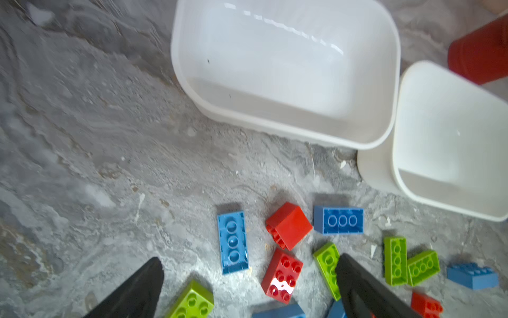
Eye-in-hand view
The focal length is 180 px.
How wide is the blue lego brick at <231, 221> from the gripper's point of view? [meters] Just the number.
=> 0.031
